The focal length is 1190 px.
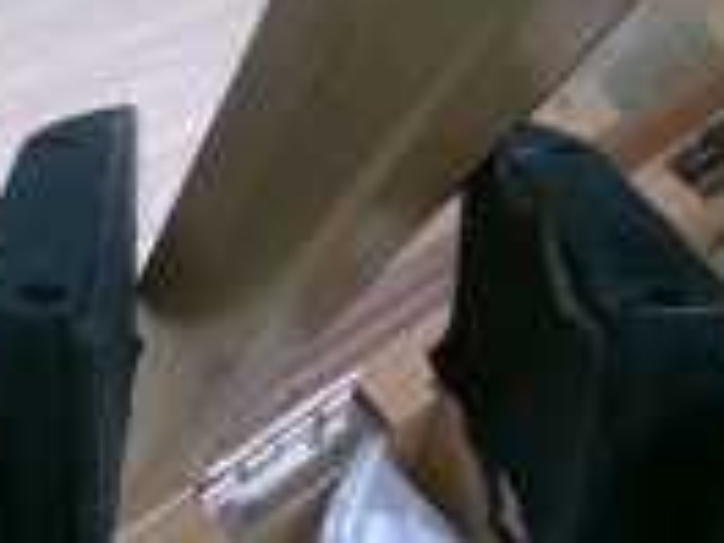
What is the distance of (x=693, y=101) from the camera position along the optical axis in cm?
30.2

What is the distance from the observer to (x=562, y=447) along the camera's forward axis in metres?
0.082

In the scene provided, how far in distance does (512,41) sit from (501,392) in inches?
1.27

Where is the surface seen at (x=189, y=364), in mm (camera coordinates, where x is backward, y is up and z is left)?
(-116, -9, 17)

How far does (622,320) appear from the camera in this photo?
76mm

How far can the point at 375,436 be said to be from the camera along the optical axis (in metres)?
0.232

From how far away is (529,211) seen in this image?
87 mm

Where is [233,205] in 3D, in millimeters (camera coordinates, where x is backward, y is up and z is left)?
(-91, 5, 10)

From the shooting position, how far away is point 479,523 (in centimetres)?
24.6

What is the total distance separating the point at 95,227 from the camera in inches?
3.30

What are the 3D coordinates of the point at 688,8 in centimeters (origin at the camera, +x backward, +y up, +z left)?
(-29.2, 6.3, -7.7)

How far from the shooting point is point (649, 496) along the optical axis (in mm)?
81

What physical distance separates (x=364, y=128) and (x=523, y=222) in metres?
0.016

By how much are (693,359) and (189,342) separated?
0.167ft

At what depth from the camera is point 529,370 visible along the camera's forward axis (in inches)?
3.41
